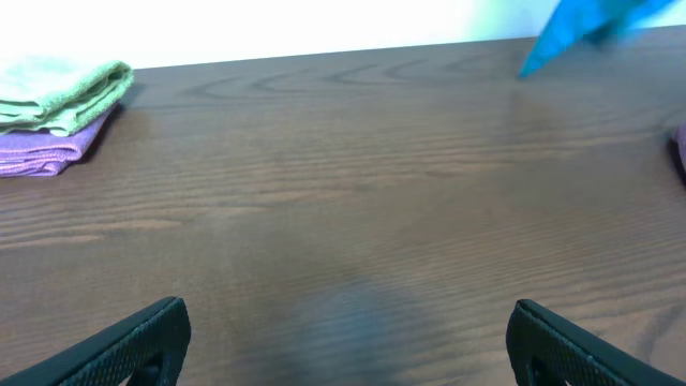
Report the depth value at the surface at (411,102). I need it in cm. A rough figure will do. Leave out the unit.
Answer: 48
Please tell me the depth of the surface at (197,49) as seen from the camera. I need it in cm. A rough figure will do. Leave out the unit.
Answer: 56
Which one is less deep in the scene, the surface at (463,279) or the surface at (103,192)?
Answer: surface at (463,279)
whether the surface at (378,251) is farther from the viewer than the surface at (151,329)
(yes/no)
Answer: Yes
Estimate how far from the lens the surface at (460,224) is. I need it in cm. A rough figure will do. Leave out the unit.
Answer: 32
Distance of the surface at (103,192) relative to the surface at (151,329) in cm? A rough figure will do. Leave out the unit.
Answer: 32
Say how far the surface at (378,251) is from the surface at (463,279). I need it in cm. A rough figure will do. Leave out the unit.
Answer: 7
